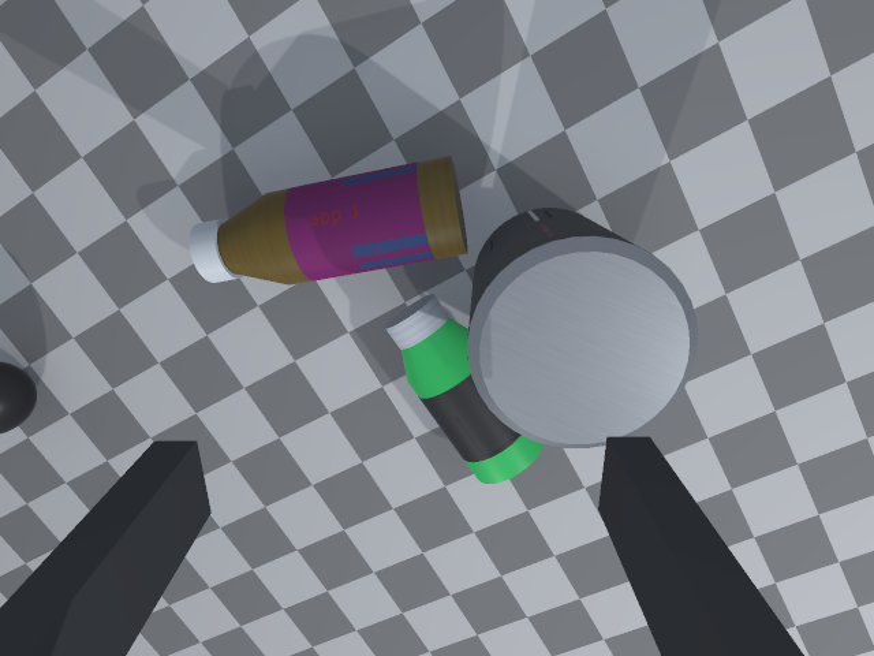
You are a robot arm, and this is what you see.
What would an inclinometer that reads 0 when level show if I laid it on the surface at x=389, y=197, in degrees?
27 deg
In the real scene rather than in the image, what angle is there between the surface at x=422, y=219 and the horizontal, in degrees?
4 deg
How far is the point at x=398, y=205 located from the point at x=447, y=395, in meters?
0.09 m
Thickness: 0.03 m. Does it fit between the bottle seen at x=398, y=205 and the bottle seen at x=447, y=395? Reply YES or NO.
NO
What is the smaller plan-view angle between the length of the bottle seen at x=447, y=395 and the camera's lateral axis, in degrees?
56 deg
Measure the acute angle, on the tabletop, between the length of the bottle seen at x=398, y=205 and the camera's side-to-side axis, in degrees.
11 deg
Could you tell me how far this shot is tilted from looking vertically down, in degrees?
19 deg
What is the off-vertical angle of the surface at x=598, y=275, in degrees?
90 deg
